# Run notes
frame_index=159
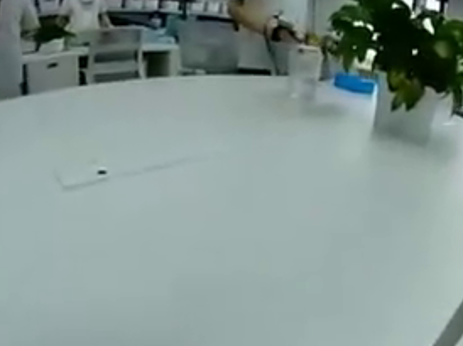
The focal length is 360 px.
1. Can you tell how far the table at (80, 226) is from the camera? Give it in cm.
27.0
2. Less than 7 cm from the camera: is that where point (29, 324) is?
No
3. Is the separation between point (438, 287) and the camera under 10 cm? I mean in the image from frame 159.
No
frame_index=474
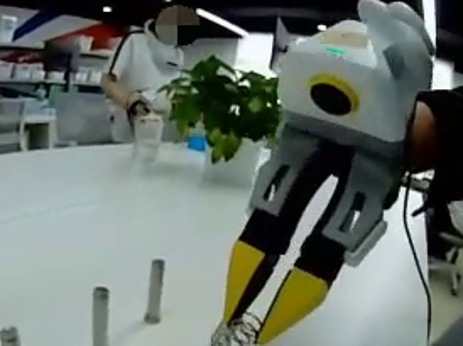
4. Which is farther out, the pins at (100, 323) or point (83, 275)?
point (83, 275)
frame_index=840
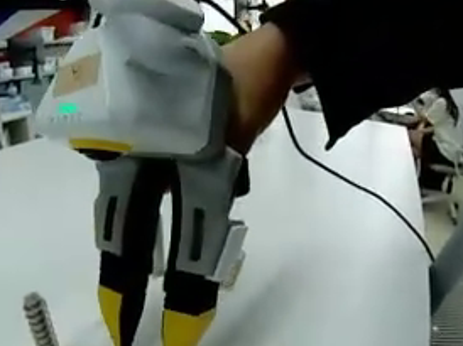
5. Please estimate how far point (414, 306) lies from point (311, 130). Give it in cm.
96.7
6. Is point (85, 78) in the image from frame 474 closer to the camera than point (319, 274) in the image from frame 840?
No
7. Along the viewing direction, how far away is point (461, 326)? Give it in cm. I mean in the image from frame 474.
29.6
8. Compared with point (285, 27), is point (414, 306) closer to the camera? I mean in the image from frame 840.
No
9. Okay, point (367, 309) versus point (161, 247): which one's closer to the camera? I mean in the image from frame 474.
point (367, 309)
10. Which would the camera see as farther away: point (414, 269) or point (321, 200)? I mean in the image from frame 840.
point (321, 200)
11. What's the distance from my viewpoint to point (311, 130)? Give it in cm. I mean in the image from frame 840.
120.3
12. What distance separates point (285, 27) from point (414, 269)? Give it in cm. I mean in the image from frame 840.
28.3
